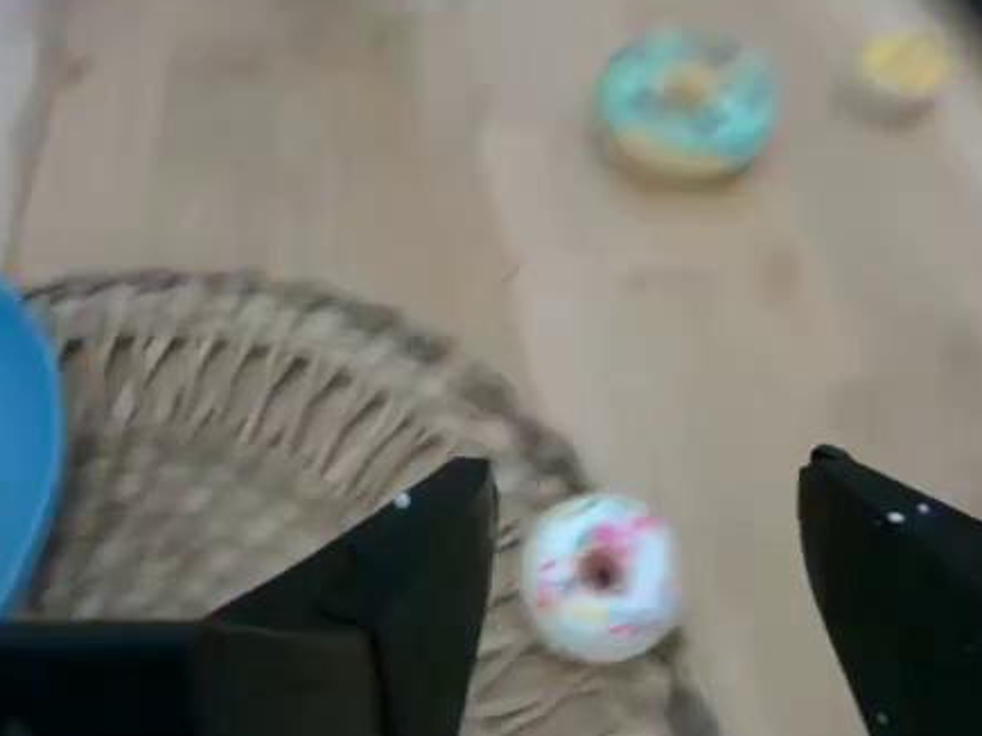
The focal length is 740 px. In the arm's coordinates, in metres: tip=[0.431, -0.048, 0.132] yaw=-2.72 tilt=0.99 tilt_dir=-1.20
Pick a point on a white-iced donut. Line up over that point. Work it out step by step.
White-iced donut: at (601, 563)
Spot straight below the gripper: (585, 678)
Offset right in the picture ≈ 0.003 m
Offset up in the picture ≈ 0.027 m
Picture right, in the arm's axes = (cos(yaw), sin(yaw)) = (cos(-2.72), sin(-2.72)) = (-0.912, -0.409)
Picture up, in the arm's axes = (-sin(yaw), cos(yaw)) = (0.409, -0.912)
Move = offset right × picture right + offset up × picture up = 0.003 × (-0.912, -0.409) + 0.027 × (0.409, -0.912) = (0.008, -0.026) m
Target = tip + move = (0.431, -0.048) + (0.008, -0.026) = (0.439, -0.074) m
Length of the move = √(0.008² + (-0.026)²) = 0.027 m
Lined up already (within 0.02 m)? 0.027 ≥ 0.02, so no
